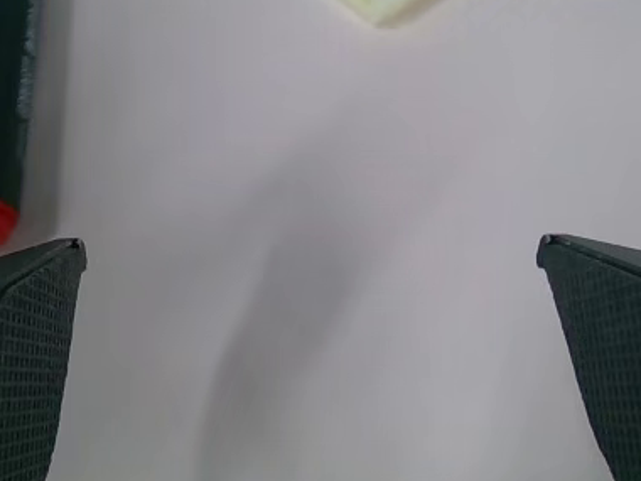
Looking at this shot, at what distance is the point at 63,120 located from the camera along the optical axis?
0.511 ft

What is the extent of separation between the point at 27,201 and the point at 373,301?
81 mm

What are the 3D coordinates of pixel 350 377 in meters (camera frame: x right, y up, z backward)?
(0.006, -0.028, -0.141)

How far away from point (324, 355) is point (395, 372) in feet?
0.050

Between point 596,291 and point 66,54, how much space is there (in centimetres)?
13.6

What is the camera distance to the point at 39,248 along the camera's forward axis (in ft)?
0.294

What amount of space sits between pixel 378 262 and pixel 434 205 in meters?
0.021

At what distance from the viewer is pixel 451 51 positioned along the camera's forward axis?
0.187 m

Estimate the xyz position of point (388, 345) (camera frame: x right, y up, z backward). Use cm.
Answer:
(1.4, -2.2, -14.5)

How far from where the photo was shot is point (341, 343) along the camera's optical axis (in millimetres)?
143

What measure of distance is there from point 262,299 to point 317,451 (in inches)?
1.29

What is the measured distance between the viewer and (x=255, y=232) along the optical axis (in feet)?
0.493

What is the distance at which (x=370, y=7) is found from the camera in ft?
0.606

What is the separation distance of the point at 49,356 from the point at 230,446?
55 mm

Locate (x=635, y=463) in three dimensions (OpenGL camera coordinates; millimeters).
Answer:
(37, -26, -82)

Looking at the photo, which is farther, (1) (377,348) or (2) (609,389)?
(1) (377,348)

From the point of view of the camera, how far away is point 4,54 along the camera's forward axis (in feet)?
0.463

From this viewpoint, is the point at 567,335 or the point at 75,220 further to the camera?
the point at 75,220

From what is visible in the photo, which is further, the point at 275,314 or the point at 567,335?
the point at 275,314

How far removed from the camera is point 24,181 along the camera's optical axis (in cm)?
14.8

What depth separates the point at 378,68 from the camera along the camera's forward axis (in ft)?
0.588
